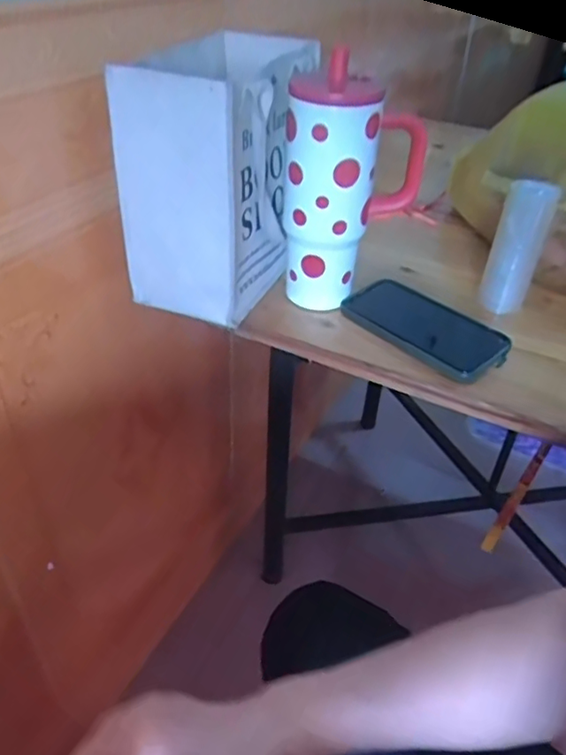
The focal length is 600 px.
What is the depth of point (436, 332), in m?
0.584
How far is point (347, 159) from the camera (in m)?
0.539
